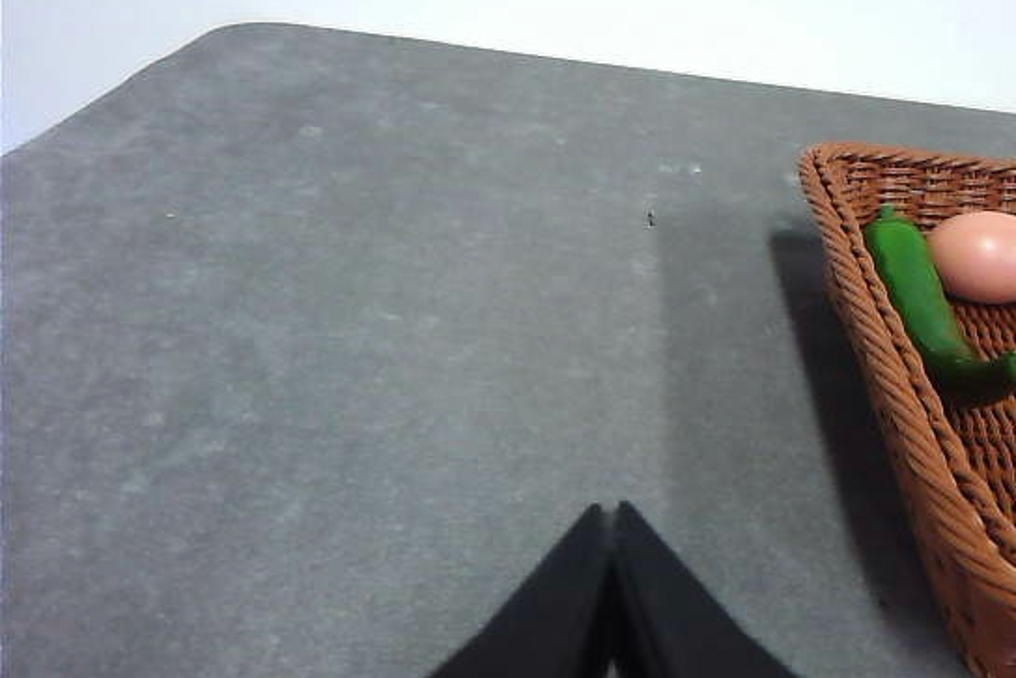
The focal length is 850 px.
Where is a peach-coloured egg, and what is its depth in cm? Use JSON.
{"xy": [990, 256], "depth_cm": 39.0}
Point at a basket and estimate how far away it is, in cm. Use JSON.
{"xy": [990, 566], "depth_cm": 20.3}
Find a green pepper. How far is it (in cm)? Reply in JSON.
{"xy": [929, 299], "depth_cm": 35.5}
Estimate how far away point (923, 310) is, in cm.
34.9
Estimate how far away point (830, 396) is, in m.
0.354
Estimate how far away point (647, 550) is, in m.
0.105
